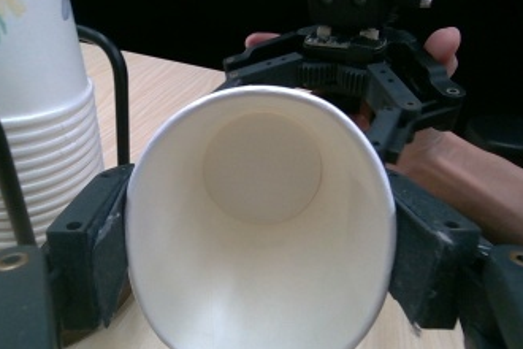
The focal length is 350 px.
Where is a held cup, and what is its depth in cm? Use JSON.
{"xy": [260, 213], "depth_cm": 12.2}
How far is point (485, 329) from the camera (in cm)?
6.1
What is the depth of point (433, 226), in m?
0.067
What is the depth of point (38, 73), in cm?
11.9
